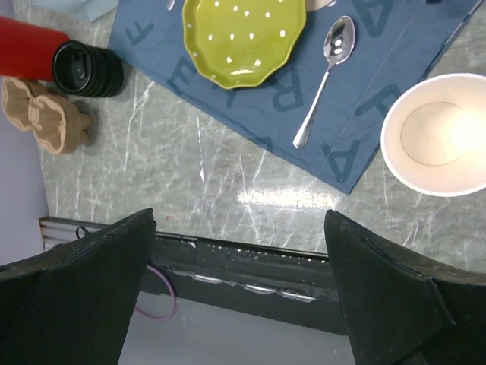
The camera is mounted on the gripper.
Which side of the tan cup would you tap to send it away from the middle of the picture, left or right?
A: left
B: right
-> A
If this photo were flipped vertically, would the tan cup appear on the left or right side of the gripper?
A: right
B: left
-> A
